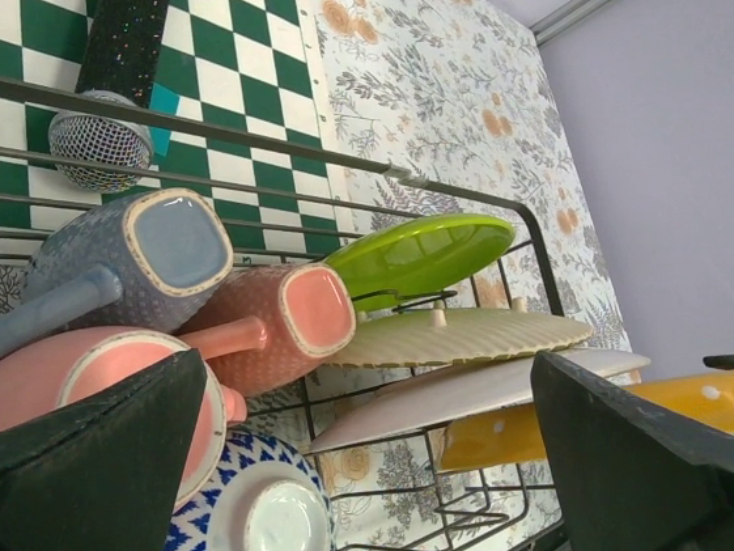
1. Estimate depth: point (412, 128). Measure in centimetres. Use a full sentence.
The z-distance from the camera to point (412, 128) is 58.8 centimeters.
2. Is point (486, 346) in front of point (678, 546), as seen from the camera? Return a boolean.
False
3. Depth-wise, which is further back, point (200, 402) or point (513, 368)? Use a full sentence.
Between point (200, 402) and point (513, 368), the greater distance from the camera belongs to point (513, 368).
4. How far into the scene is point (263, 75), counting from the camera in centimetres? Use a full sentence.
The camera depth at point (263, 75) is 45.3 centimeters.
5. What's the z-distance of point (559, 136) from the camera in centimetres? Use a full sentence.
Looking through the camera, point (559, 136) is about 88.9 centimeters away.
